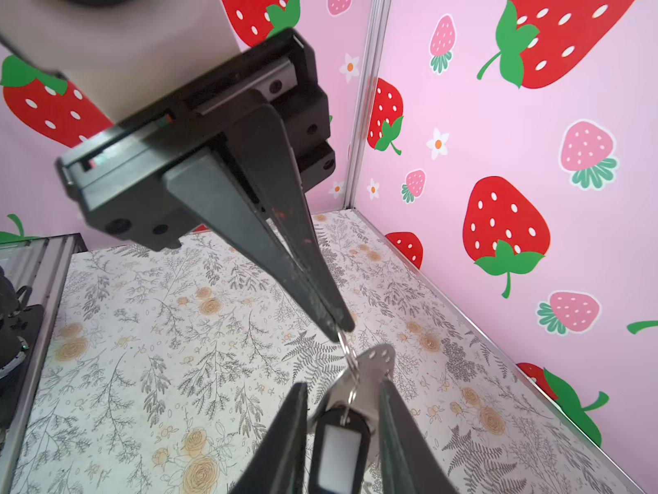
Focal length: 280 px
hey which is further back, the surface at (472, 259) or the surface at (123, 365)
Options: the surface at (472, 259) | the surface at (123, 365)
the surface at (472, 259)

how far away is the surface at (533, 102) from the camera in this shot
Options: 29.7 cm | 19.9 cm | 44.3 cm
44.3 cm

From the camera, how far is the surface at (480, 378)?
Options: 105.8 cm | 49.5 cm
49.5 cm

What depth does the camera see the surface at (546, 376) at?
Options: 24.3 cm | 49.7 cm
49.7 cm

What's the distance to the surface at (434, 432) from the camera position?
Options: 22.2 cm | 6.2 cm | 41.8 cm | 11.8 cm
41.8 cm

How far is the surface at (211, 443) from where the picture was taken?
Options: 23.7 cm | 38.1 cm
38.1 cm

